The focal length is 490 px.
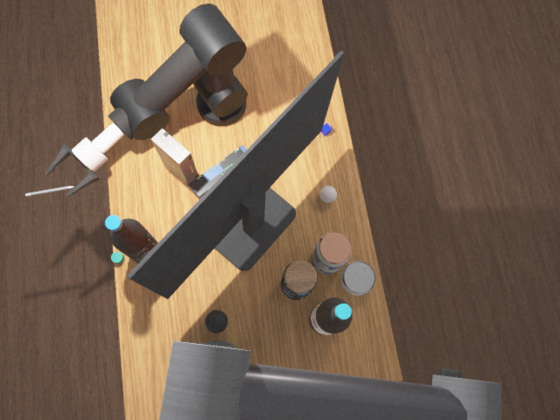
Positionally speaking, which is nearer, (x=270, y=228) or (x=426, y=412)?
(x=426, y=412)

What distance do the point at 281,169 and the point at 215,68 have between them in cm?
27.1

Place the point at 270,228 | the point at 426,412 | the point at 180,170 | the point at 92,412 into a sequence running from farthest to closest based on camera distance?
the point at 92,412, the point at 270,228, the point at 180,170, the point at 426,412

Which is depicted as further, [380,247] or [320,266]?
[380,247]

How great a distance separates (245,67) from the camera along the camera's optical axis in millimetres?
1434

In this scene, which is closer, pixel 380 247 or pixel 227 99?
pixel 227 99

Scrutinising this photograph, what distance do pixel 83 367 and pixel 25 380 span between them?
20.5cm

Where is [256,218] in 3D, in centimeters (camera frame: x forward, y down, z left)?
(117.8, 2.0, 5.5)

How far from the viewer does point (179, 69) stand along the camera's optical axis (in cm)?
112.6

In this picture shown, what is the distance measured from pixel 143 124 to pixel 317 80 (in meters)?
0.519

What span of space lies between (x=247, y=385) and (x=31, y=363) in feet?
4.983

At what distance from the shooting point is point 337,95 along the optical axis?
142.2 centimetres

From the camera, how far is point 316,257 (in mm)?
1195

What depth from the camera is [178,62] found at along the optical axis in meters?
1.119

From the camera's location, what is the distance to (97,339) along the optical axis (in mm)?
1831

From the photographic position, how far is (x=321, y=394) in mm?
634

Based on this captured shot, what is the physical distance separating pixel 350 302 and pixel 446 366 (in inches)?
32.35

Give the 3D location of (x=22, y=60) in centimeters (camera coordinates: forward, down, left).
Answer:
(212.5, -64.2, 110.9)

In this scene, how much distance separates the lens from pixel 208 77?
1.189 m

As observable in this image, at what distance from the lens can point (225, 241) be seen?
128.3 centimetres

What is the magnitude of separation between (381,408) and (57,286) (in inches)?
61.50

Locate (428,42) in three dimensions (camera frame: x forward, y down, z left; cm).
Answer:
(223.6, -75.9, -67.2)

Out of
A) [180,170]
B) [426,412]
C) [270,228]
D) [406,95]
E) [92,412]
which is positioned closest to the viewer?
[426,412]
